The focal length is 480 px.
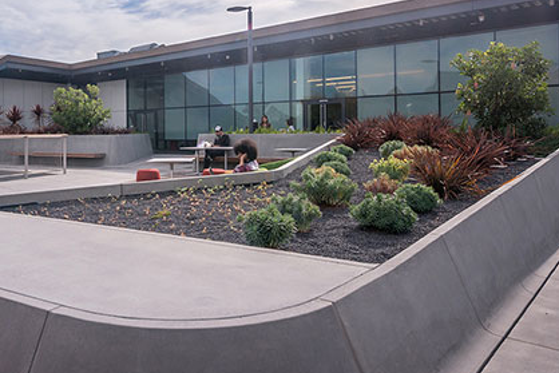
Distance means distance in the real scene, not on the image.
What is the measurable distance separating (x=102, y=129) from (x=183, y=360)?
2147 centimetres

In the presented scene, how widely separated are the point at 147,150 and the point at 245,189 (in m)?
15.2

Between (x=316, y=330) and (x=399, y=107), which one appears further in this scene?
(x=399, y=107)

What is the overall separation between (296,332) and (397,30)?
64.1ft

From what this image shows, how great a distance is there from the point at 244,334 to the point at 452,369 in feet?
5.43

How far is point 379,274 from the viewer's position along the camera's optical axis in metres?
3.27

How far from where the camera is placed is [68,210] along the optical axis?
6.57 meters

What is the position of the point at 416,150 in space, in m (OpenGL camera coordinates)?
(2.12, 0.68, -8.80)

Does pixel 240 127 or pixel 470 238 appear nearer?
pixel 470 238

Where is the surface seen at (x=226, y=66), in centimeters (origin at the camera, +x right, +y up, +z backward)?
(-293, 641, -2497)

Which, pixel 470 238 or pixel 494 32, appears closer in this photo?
pixel 470 238

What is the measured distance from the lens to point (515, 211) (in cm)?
607

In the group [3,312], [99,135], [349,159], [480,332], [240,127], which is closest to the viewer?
[3,312]

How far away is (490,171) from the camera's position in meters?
9.12

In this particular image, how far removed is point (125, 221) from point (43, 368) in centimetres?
395

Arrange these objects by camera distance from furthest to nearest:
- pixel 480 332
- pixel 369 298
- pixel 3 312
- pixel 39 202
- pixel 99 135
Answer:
pixel 99 135
pixel 39 202
pixel 480 332
pixel 369 298
pixel 3 312

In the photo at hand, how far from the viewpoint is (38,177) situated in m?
12.0

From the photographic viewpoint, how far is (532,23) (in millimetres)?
19271

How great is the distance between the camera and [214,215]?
20.9 ft

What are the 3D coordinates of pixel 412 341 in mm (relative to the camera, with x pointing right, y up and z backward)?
(693, -857, -3213)

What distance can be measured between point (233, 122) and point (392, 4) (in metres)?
9.75

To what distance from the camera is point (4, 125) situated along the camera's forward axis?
25.7m

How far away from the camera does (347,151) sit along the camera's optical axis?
1174 centimetres
